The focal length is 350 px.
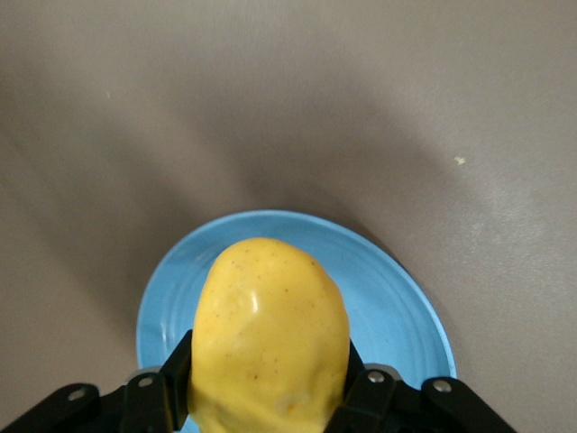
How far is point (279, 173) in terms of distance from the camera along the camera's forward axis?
212 millimetres

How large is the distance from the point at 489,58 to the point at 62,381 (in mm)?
379

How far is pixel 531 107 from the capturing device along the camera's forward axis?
0.170 metres

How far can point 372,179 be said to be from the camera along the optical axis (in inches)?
7.72

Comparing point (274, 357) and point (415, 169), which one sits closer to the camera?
point (274, 357)

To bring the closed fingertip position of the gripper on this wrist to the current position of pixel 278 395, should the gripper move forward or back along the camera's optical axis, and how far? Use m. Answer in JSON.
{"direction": "back", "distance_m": 0.056}

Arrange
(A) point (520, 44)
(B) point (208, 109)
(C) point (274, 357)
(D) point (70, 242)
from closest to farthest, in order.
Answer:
1. (C) point (274, 357)
2. (A) point (520, 44)
3. (B) point (208, 109)
4. (D) point (70, 242)

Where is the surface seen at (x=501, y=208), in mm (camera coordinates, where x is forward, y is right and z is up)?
(179, 109, 5)

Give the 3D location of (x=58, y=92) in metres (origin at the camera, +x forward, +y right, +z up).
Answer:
(0.253, -0.170, 0.092)

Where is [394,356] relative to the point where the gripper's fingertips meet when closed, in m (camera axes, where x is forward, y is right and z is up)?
(0.033, 0.070, -0.019)

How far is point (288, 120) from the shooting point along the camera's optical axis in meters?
0.206

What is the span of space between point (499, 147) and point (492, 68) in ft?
0.130

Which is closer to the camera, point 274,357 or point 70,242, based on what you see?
point 274,357

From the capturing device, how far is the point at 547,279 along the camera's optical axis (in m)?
0.177

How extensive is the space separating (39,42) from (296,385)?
0.296 meters

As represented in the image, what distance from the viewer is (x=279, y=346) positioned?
10.8cm

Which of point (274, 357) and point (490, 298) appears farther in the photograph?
point (490, 298)

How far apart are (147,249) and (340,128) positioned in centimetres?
15.7

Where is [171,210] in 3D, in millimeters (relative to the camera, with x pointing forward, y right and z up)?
(237, -81, 5)

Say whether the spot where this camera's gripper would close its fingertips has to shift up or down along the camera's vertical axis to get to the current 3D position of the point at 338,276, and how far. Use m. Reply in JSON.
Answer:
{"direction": "up", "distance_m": 0.026}

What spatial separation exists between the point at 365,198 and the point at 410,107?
54 mm

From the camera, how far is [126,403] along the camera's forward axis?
0.326 ft

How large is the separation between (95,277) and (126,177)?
0.083m

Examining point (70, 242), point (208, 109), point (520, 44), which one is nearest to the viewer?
point (520, 44)

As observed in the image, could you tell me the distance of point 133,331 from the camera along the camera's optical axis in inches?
10.20

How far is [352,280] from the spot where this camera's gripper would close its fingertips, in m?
0.062

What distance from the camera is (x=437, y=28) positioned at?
7.00 inches
